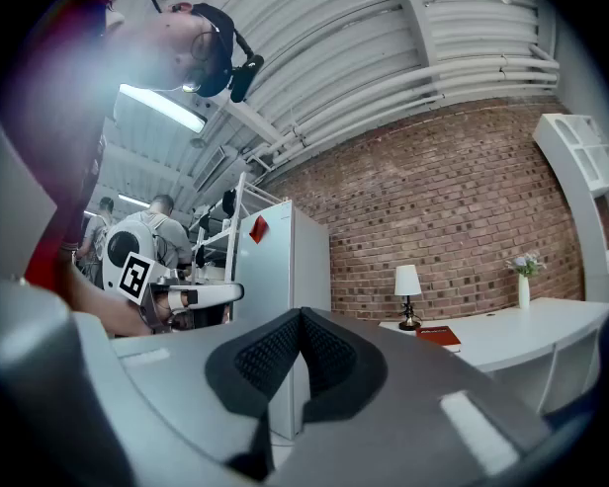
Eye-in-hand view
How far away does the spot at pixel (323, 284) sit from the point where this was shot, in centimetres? 108.9 cm.
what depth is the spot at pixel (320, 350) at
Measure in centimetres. 8.2 cm.
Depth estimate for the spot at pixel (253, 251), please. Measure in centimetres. 96.5 cm.
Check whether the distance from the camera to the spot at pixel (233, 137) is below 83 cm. No.
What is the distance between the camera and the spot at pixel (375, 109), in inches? 40.4 in.
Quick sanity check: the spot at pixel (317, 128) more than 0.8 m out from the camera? Yes.
